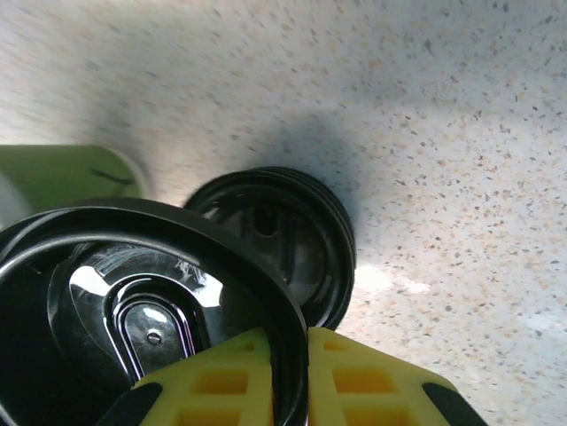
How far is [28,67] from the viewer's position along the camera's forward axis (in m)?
0.217

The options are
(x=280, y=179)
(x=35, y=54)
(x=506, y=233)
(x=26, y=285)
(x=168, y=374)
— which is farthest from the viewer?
(x=35, y=54)

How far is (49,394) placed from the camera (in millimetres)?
96

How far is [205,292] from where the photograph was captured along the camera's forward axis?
0.090 m

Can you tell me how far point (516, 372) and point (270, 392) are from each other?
8.30 inches

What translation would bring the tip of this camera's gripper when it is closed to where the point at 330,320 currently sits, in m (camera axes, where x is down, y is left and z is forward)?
(0.012, -0.019, 0.062)

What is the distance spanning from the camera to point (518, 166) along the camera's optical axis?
0.570 feet

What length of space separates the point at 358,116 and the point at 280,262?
87mm

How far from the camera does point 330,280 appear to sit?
15.6 centimetres

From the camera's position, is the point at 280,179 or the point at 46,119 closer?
the point at 280,179

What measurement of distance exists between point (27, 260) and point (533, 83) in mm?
208

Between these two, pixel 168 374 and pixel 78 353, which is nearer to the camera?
pixel 168 374

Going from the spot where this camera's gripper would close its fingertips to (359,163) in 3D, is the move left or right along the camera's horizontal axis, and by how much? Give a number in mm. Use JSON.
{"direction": "right", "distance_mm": 39}

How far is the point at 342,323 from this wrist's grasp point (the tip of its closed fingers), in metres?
0.137

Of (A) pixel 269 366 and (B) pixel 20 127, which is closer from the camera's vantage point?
(A) pixel 269 366

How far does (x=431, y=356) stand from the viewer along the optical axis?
21.4 cm

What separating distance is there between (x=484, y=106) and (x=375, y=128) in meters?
0.053

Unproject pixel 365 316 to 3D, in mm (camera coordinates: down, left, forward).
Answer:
(62, -50, 216)

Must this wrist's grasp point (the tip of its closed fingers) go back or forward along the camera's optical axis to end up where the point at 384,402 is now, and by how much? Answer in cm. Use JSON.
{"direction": "back", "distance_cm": 3.6}

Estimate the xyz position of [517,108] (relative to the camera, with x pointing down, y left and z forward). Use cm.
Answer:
(-5.2, -11.3, 16.7)

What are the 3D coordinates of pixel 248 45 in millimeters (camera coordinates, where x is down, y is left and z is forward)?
(-92, 19, 185)

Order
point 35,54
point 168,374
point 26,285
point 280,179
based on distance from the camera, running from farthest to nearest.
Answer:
point 35,54
point 280,179
point 26,285
point 168,374

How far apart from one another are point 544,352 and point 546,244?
67 mm

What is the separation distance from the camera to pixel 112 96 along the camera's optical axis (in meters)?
0.210

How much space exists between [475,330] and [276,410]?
16.6 cm

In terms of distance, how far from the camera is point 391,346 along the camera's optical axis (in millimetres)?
218

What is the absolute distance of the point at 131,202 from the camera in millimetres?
74
